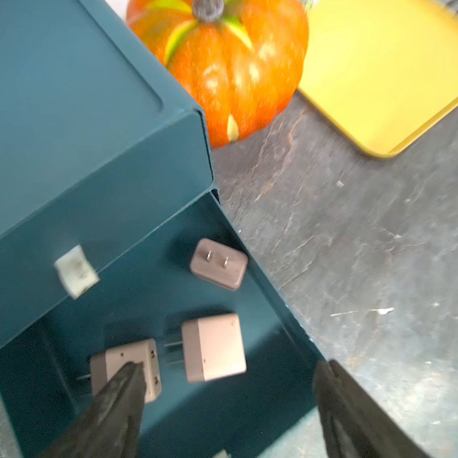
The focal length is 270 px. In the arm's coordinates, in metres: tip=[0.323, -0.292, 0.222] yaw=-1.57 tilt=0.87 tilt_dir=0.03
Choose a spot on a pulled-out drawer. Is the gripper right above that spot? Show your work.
Pulled-out drawer: pixel (263, 301)
Spot straight below the gripper: (234, 355)
Offset right in the image: about 0.025 m
Offset up in the image: about 0.039 m
Image right, in the arm's axes = (cos(yaw), sin(yaw)) = (cos(-1.57), sin(-1.57)) = (0.001, -1.000)
Image up, in the arm's axes = (-sin(yaw), cos(yaw)) = (1.000, 0.001)
Move = offset right * image right + offset up * image up = 0.025 * (0.001, -1.000) + 0.039 * (1.000, 0.001) = (0.039, -0.025) m
Goal = tip + move = (0.323, -0.292) + (0.039, -0.025) = (0.362, -0.317) m
Length of the move = sqrt(0.039^2 + (-0.025)^2) = 0.046 m
Lined up (within 0.02 m)? 0.046 >= 0.02, so no
